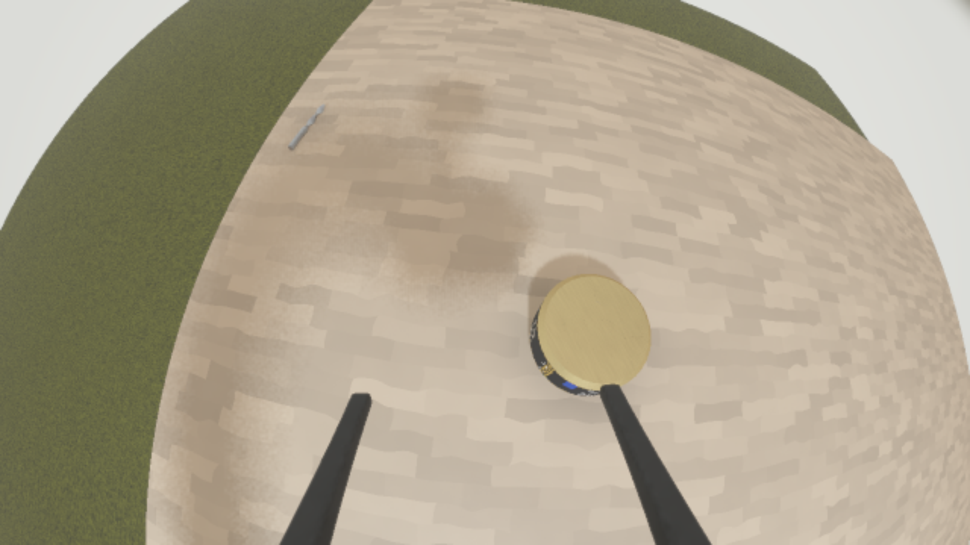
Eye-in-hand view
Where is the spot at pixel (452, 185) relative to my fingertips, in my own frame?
Shift 2.5 cm to the left, 3.0 cm up and 24.4 cm forward.
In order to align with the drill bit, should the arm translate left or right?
Should be left.
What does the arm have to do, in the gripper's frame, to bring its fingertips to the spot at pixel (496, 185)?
1.5 cm to the right, 2.9 cm up and 24.7 cm forward.
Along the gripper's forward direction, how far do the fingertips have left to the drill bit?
29.2 cm more.
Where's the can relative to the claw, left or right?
Right!
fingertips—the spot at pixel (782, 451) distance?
32.5 cm.
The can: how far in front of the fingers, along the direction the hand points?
Close to 11.2 cm.
